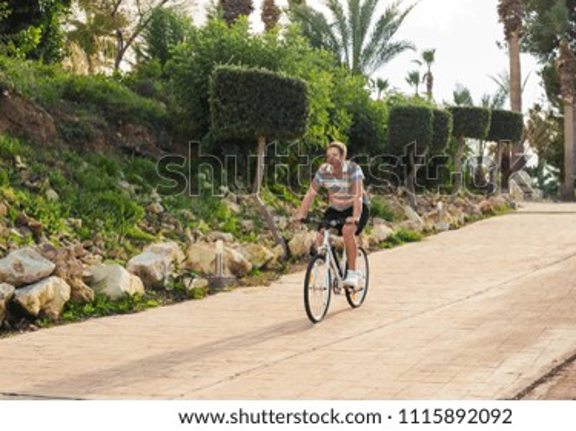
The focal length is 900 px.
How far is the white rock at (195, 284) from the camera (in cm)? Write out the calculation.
Opposite edges: (182, 282), (208, 281)
Real span: about 34.2 cm
Span in pixels = sqrt((208 - 182)^2 + (282 - 281)^2) = 26 px
Depth = focal length * real span / span in pixels = 900 * 34.2 / 26 = 1183.8 cm
